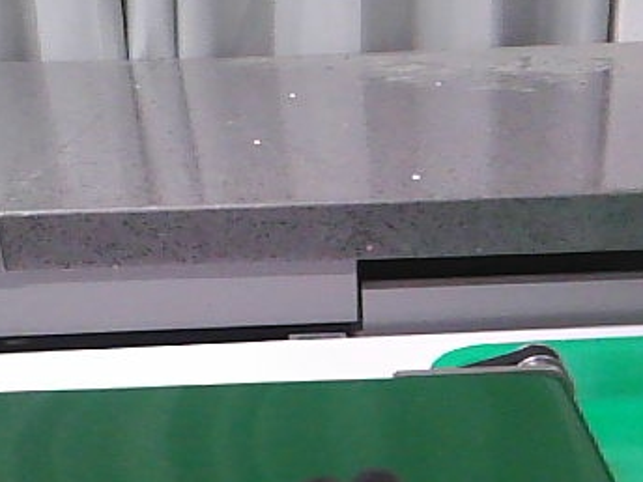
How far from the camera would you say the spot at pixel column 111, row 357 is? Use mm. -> 596mm
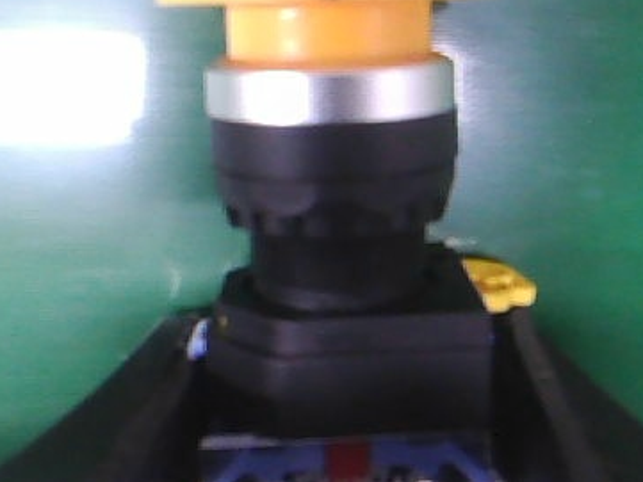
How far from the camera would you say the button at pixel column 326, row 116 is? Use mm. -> 93mm
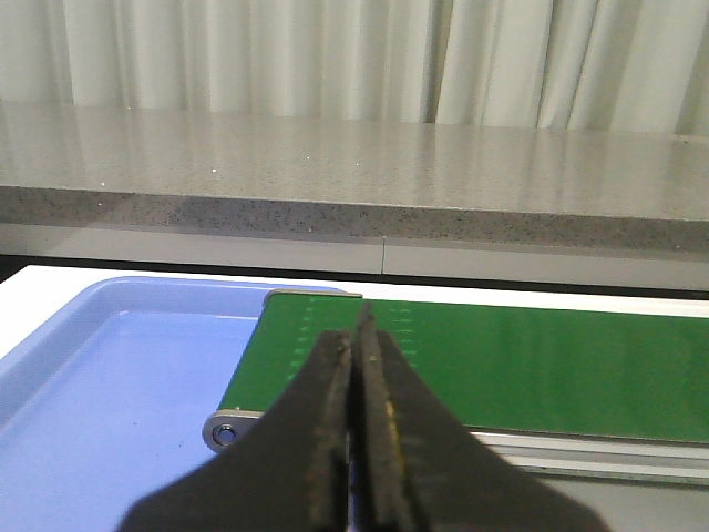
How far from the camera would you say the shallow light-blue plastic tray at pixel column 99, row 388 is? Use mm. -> 428mm
